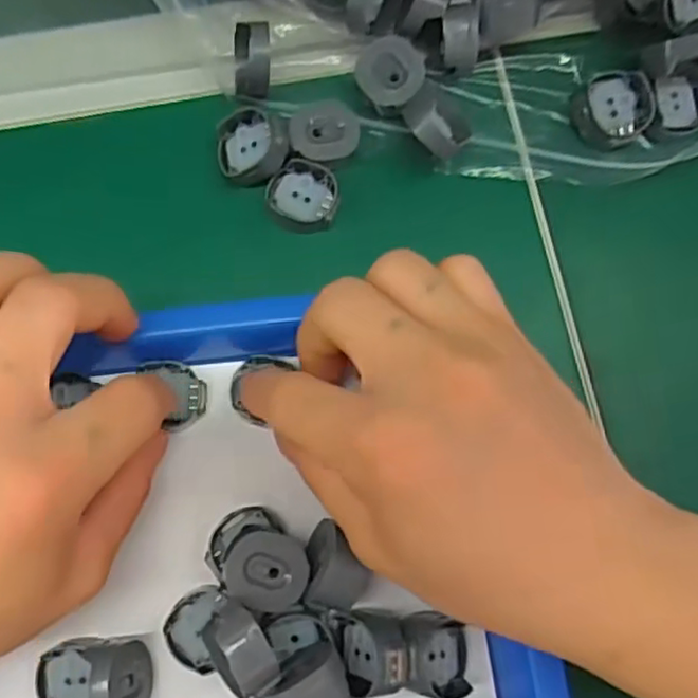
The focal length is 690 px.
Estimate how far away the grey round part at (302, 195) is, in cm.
27.8
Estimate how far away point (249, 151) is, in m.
0.272
